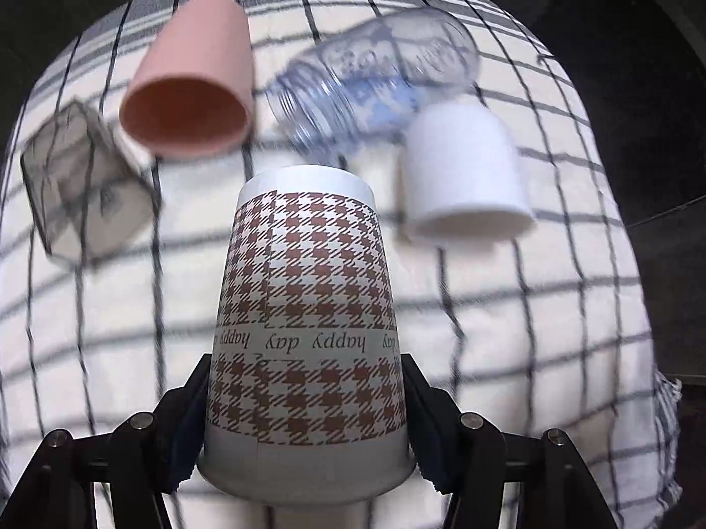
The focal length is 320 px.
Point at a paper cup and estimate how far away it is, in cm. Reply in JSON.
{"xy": [308, 414], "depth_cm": 6.9}
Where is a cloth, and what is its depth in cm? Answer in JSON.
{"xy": [533, 328], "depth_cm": 16.6}
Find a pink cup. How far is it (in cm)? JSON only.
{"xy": [188, 97], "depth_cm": 15.5}
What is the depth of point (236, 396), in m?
0.074
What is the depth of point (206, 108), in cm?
16.5
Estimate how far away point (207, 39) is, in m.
0.125
